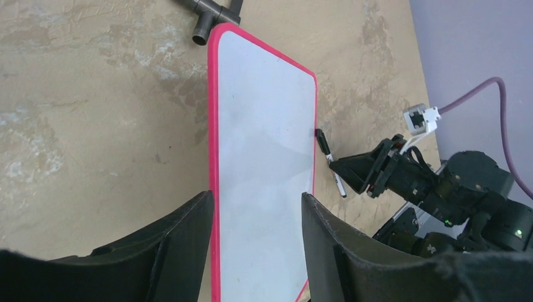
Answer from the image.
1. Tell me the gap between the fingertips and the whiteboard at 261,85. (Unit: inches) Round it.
6
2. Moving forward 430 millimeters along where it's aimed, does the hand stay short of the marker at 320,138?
no
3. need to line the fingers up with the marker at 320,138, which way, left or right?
right
